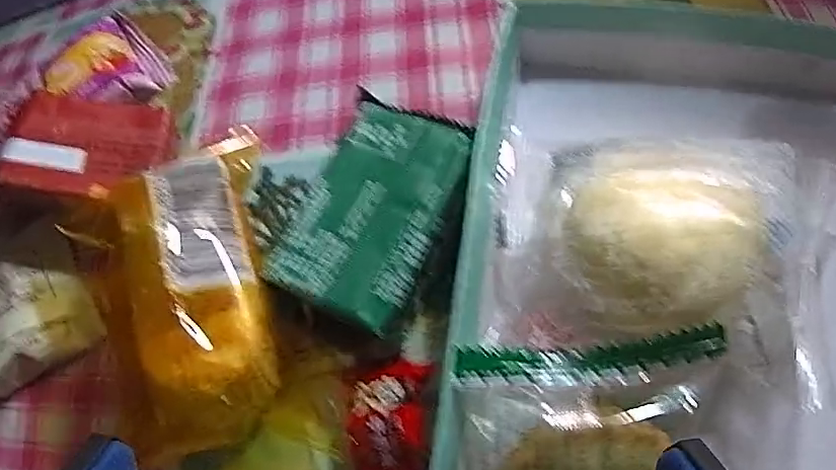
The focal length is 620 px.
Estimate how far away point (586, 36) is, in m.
0.20
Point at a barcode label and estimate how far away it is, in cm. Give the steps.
Position in the image: (202, 244)
Edge pixels: (158, 237), (235, 217)
Apparent size = √((235 − 158)² + (237 − 217)²) = 80 px
True size ≈ 2.2 cm
Distance = focal length × true size ÷ apparent size = 620 × 2.2 ÷ 80 = 17.1 cm
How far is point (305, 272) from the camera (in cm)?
17.4
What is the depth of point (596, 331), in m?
0.15
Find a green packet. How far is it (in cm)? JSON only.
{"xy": [359, 244], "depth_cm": 17.6}
